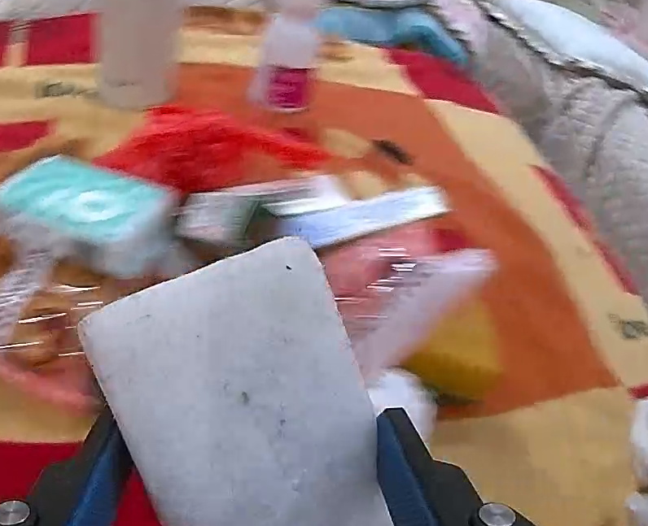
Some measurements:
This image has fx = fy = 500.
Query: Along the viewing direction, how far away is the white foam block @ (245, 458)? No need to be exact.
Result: 0.10 m
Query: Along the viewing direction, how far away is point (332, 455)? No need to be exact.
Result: 0.11 m
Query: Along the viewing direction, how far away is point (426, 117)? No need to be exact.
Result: 0.47 m
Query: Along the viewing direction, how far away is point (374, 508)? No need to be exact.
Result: 0.11 m
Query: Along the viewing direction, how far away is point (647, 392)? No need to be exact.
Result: 0.30 m
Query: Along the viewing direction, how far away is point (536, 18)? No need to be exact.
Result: 1.41 m
